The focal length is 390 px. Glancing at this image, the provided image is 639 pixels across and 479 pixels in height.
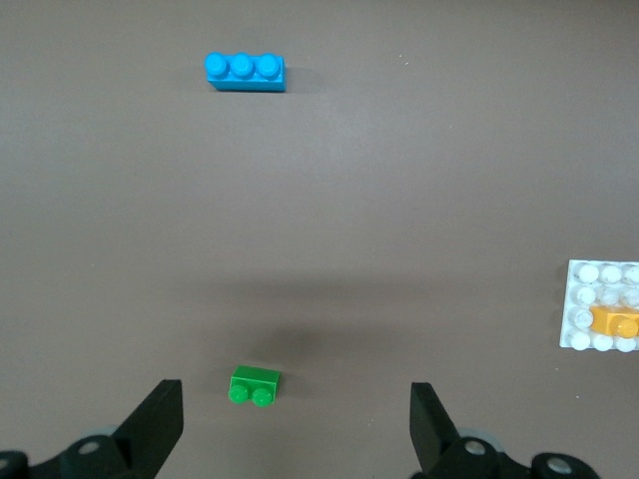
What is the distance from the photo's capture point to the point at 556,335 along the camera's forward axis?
550 mm

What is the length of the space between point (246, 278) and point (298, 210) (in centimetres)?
12.1

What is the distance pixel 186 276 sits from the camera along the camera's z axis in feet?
1.78

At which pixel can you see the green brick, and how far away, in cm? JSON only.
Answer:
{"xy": [253, 385], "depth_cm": 51.7}

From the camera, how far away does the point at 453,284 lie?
0.54 m

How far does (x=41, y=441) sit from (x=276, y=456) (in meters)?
0.35

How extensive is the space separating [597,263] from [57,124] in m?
0.76

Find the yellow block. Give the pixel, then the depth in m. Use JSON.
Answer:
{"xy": [614, 322], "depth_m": 0.505}

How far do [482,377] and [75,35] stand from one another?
730 mm

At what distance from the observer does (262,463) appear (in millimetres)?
579

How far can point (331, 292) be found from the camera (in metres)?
0.54

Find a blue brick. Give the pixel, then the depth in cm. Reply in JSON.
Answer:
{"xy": [245, 70], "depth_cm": 46.0}

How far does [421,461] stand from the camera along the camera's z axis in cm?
15.2

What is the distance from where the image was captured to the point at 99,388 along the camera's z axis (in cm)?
56.6

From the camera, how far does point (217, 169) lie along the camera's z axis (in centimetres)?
52.4

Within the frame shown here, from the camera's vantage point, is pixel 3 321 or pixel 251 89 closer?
pixel 251 89

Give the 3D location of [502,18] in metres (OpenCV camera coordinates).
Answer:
(0.233, -0.292, 0.496)

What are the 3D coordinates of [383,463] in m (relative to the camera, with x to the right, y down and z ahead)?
(0.092, 0.330, 0.577)

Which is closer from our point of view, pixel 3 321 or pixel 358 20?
pixel 358 20
